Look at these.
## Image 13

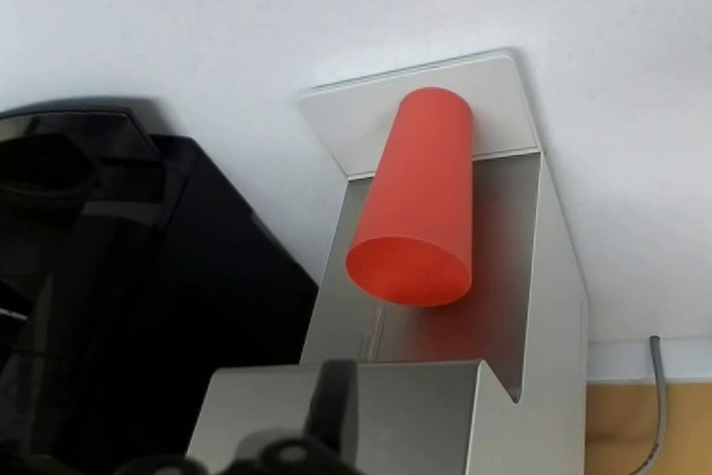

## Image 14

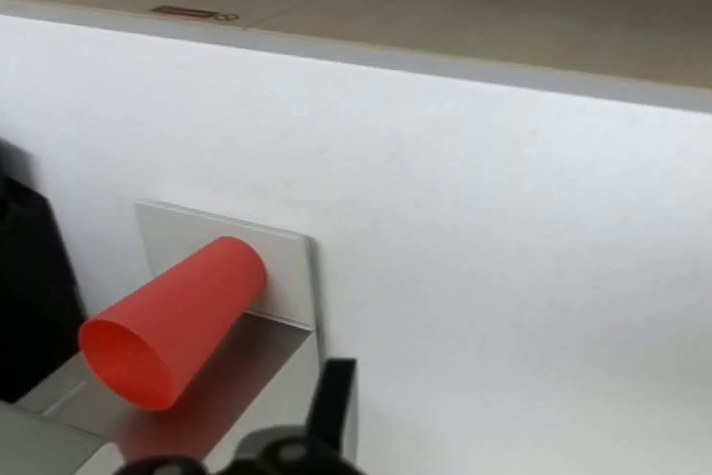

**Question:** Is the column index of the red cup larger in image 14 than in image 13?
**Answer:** No.

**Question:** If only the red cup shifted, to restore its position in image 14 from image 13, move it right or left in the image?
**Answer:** Left.

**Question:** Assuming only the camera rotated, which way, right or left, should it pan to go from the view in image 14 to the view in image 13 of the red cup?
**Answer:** Left.

